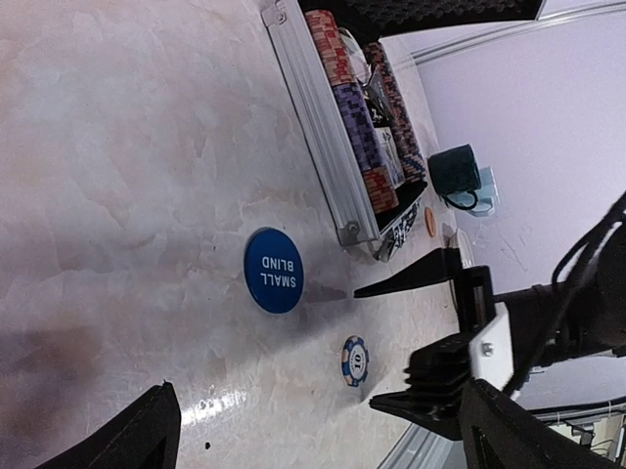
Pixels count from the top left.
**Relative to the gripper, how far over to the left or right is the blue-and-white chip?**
3.2 centimeters right

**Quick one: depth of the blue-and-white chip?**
approx. 26.0 centimeters

